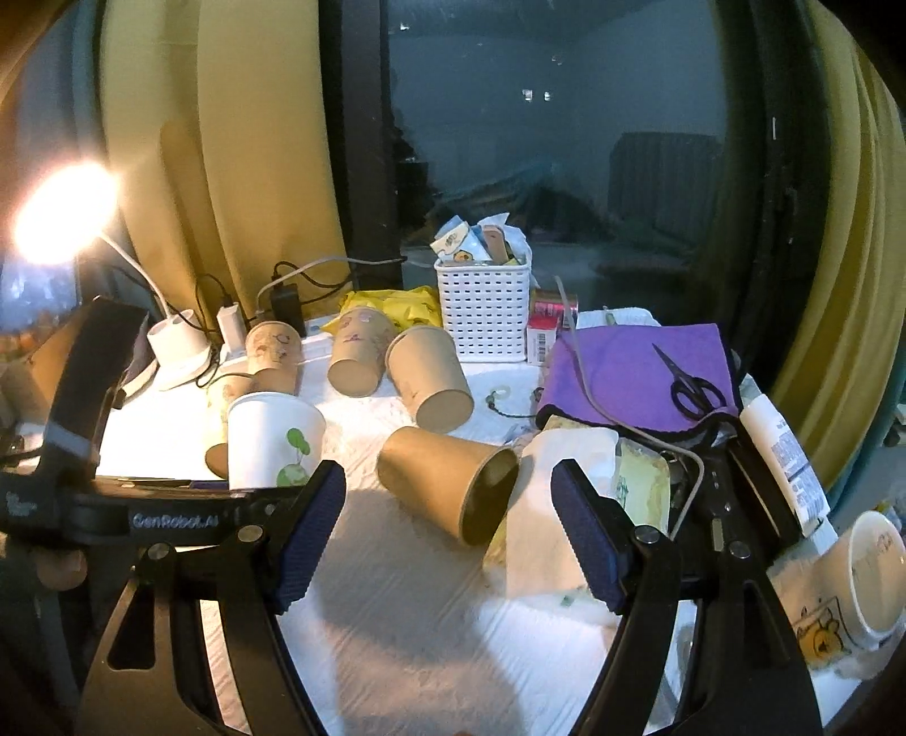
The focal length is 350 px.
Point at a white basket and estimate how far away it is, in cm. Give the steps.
Pixel: (482, 300)
Opposite edges: (442, 311), (528, 311)
Apparent size = 528 − 442 = 86 px
True size ≈ 9.6 cm
Distance = focal length × true size / apparent size = 350 × 9.6 / 86 = 39.1 cm
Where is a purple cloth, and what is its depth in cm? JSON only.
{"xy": [630, 379], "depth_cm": 30.6}
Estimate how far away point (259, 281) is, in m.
0.427
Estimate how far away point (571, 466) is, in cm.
10.3
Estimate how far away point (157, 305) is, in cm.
41.5
